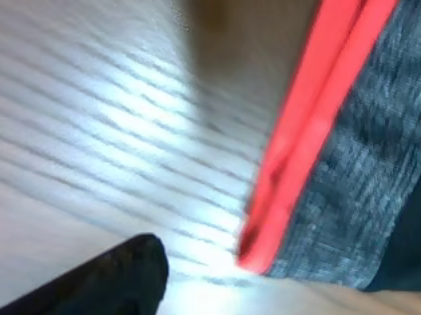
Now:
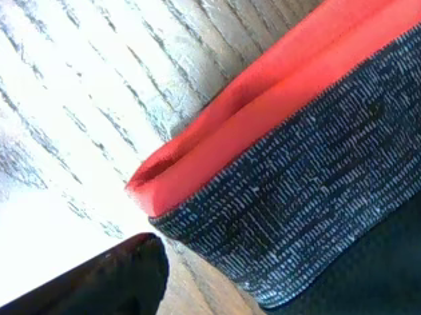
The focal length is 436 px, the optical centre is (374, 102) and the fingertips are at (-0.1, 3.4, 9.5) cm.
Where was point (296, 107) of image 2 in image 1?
[310, 167]
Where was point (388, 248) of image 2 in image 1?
out of view
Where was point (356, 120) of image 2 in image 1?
[354, 153]
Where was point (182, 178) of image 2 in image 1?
[267, 243]
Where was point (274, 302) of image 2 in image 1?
[364, 284]
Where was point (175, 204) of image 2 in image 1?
[271, 260]
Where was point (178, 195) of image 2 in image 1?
[270, 255]
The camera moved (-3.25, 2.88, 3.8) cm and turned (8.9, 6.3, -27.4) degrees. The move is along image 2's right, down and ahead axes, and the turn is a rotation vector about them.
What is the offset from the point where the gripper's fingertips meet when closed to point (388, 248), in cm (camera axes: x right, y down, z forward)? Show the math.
Match in image 1: out of view, so can't triangulate
Depth by eye ≈ 12.3 cm
Right of the camera = (x - centre x) × depth / focal length = (388 - 374) × 12.3 / 436 = 0.4 cm
Down from the camera = (y - centre y) × depth / focal length = (248 - 102) × 12.3 / 436 = 4.1 cm
From the fingertips = (right, down, depth) - fingertips = (0.4, 4.1, 12.3) - (-0.1, 3.4, 9.5) = (0.5, 0.7, 2.8) cm
Would closing now pinch that exact spot? no
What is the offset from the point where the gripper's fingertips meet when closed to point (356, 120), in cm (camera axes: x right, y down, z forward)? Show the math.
Match in image 1: (354, 153)
Lens distortion: small
With the camera's turn undone = (354, 153) rotated by (-8.9, -6.3, 27.4) degrees = (267, 195)
Parallax in x = 267 - 356 = -89 px
Pixels from centre = 267 - 374 = -107 px
Depth = (focal length × move right - pixels from centre × move ahead) / parallax = (436 × (-3.25) - (-107) × 3.8) / (-89) = (-1417 - (-406.6)) / (-89) = -1010.4 / (-89) = 11.4 cm
Right of the camera = (x - centre x) × depth / focal length = (356 - 374) × 11.4 / 436 = -0.5 cm
Down from the camera = (y - centre y) × depth / focal length = (120 - 102) × 11.4 / 436 = 0.5 cm
From the fingertips = (right, down, depth) - fingertips = (-0.5, 0.5, 11.4) - (-0.1, 3.4, 9.5) = (-0.4, -2.9, 1.9) cm
Would closing now pinch that exact spot? no
